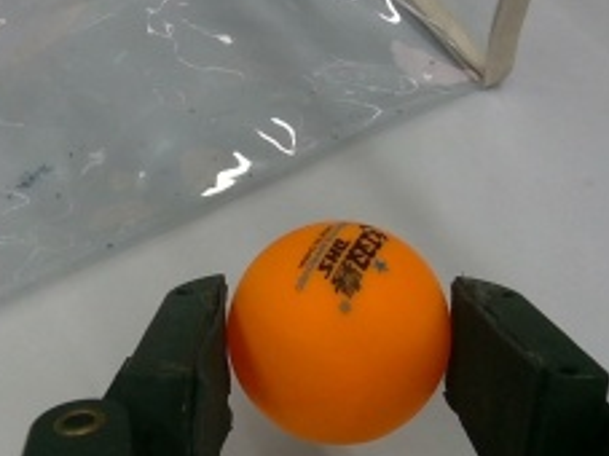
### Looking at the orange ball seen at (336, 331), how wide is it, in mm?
34 mm, roughly.

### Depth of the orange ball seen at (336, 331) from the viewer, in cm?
7.7 cm.

